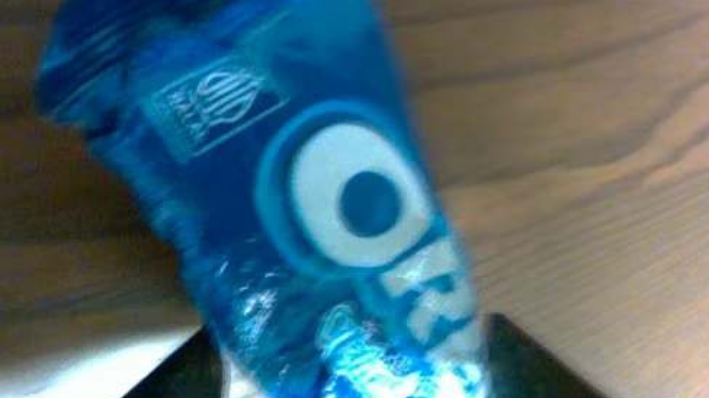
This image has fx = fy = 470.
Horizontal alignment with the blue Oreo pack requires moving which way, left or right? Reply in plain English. I'm going with left.
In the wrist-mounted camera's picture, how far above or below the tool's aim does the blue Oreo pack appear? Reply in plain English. Offset is 2.3 in up.
